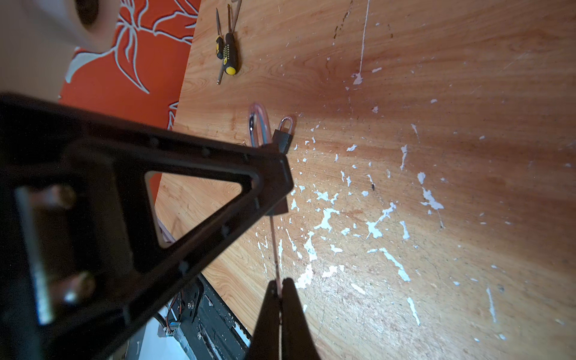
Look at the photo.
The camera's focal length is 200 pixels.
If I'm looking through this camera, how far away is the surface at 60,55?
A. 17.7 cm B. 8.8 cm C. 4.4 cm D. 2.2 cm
B.
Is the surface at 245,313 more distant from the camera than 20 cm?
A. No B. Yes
B.
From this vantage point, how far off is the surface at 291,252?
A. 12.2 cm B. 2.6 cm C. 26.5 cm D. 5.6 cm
C.
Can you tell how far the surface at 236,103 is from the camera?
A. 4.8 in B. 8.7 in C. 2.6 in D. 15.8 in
D.
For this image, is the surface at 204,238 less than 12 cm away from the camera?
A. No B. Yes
B.
